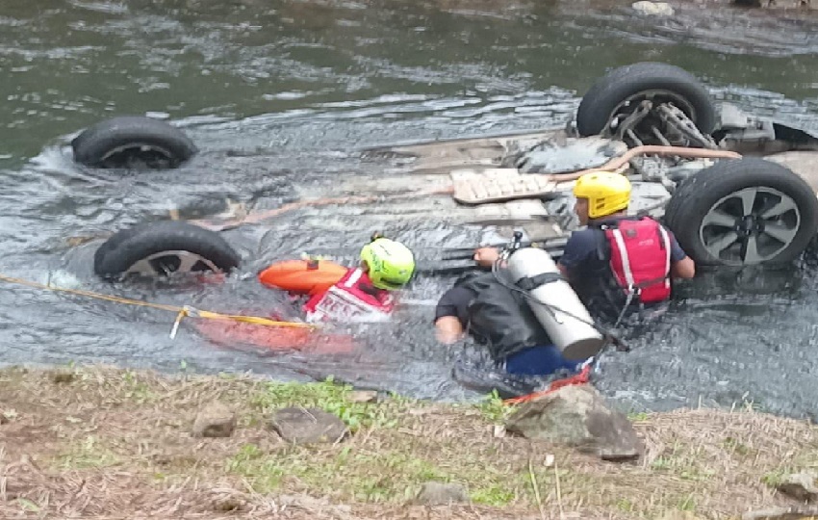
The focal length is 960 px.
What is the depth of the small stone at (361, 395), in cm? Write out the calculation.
Edges: (348, 395), (378, 397)
Physical span ≈ 17.5 cm
Span in pixels = sqrt((378 - 348)^2 + (397 - 395)^2) = 30 px
Distance = focal length * physical span / span in pixels = 960 * 17.5 / 30 = 560.0 cm
